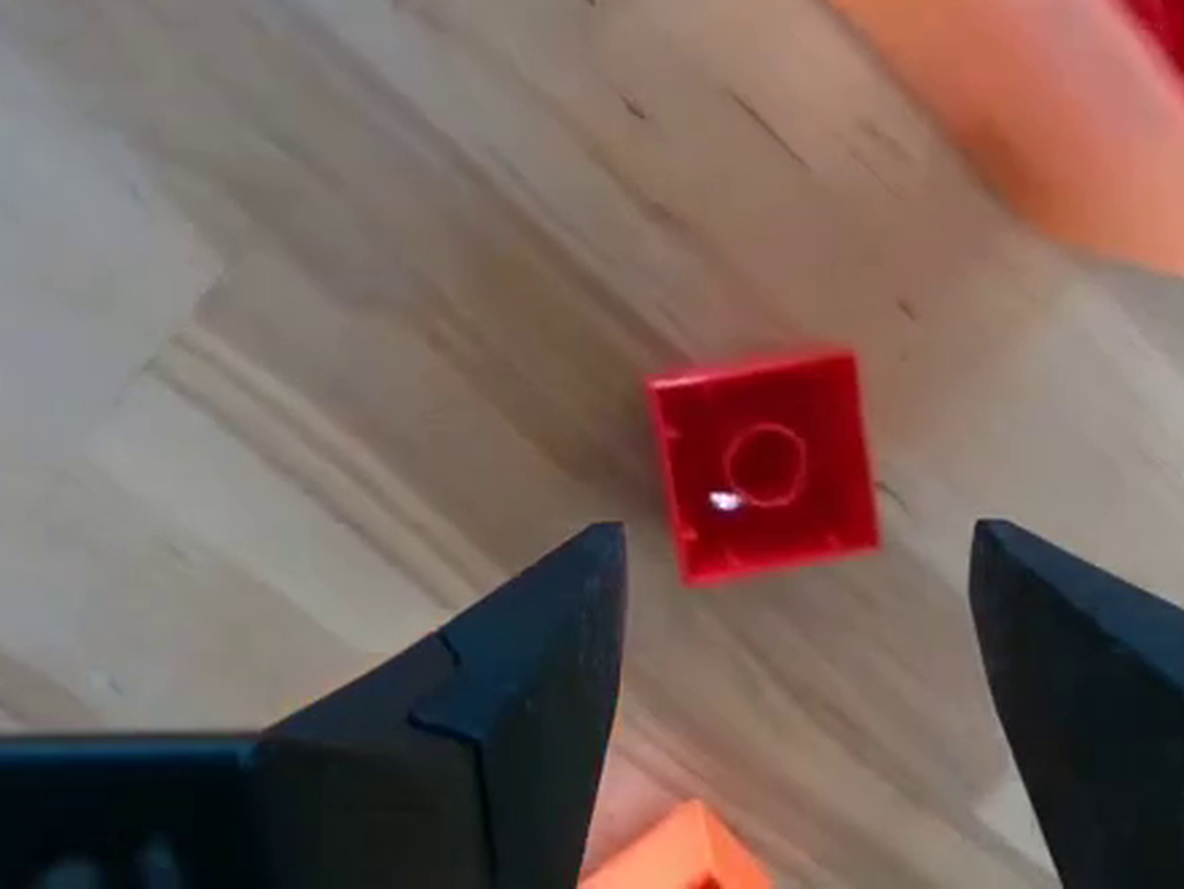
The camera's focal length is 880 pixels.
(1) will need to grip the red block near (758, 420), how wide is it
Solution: 31 millimetres.
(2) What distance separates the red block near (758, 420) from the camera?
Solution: 135 millimetres.
